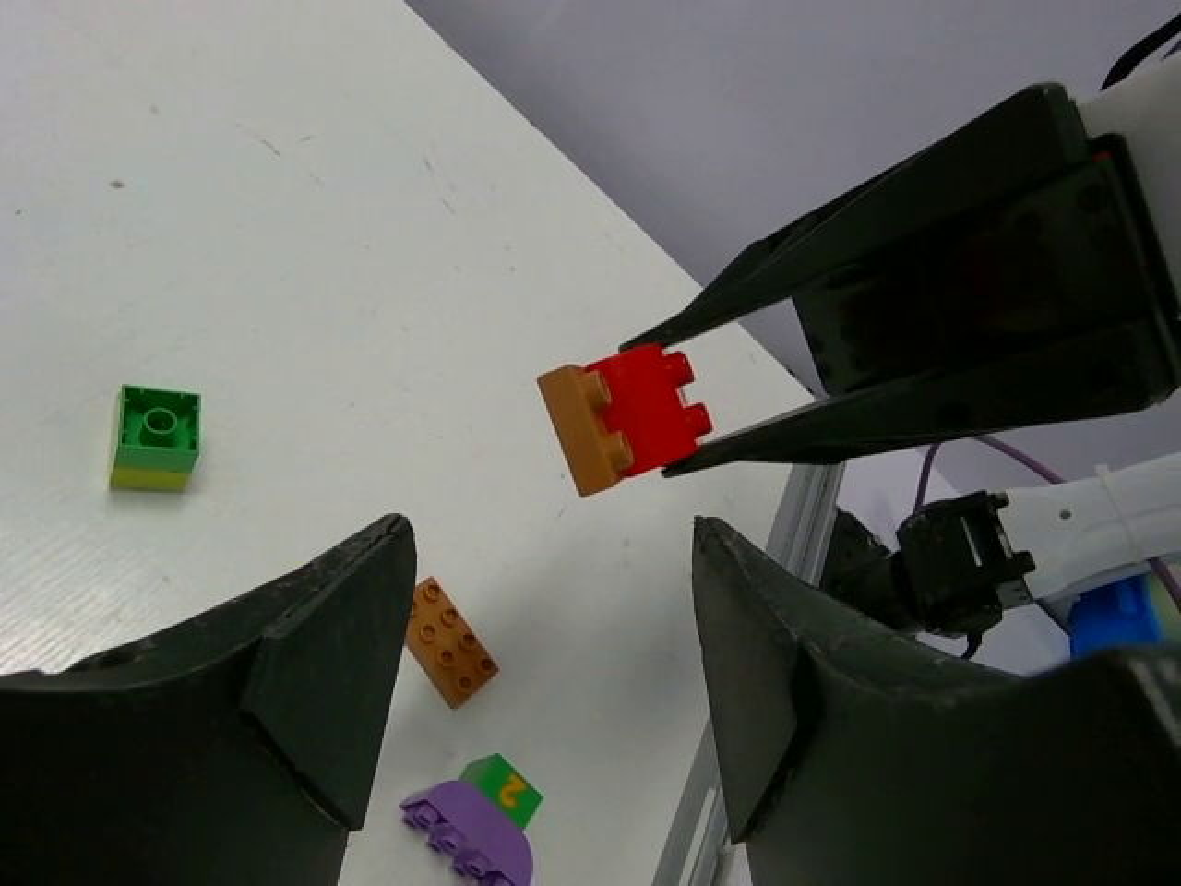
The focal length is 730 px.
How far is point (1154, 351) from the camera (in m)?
0.169
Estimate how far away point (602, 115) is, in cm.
73.0
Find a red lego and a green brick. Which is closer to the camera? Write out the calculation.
Red lego: at (646, 379), depth: about 19.8 cm
Green brick: at (489, 774), depth: about 34.2 cm
Compare the depths: 19.8 < 34.2
Closer to the camera: red lego
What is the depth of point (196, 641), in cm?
8.2
